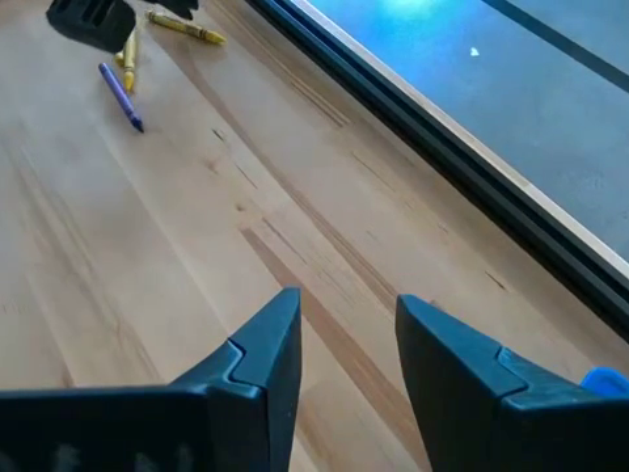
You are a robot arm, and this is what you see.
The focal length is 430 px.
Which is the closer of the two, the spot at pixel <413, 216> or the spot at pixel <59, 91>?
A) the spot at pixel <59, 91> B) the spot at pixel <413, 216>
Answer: B) the spot at pixel <413, 216>
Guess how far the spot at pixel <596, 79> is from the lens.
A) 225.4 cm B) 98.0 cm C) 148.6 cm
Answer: C) 148.6 cm
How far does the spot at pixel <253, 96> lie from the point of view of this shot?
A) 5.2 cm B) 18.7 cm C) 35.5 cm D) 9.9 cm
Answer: C) 35.5 cm
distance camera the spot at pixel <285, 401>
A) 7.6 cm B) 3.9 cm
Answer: A) 7.6 cm
